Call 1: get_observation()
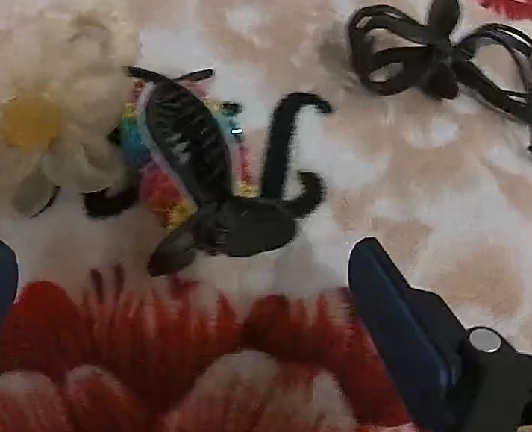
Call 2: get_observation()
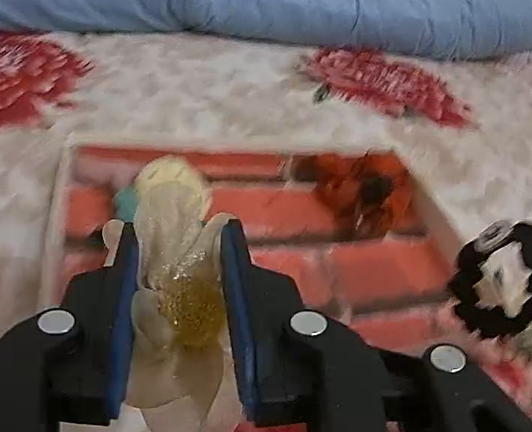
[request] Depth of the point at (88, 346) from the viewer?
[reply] Roughly 3.0 inches
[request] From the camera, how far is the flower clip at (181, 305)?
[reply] Roughly 4.6 inches
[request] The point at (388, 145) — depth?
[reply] Roughly 21.1 inches
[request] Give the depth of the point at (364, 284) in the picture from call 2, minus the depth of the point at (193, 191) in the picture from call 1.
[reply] 10.1 inches
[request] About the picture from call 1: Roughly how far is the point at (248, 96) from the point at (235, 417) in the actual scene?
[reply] Roughly 4.8 inches
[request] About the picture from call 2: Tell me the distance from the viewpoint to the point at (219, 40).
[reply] Roughly 27.5 inches
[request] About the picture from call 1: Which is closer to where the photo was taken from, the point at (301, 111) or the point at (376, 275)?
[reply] The point at (376, 275)
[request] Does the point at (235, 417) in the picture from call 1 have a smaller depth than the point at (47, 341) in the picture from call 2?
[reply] No
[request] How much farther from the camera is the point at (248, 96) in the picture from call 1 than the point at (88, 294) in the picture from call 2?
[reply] 3.7 inches
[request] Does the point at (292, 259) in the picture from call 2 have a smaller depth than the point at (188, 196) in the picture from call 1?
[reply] No
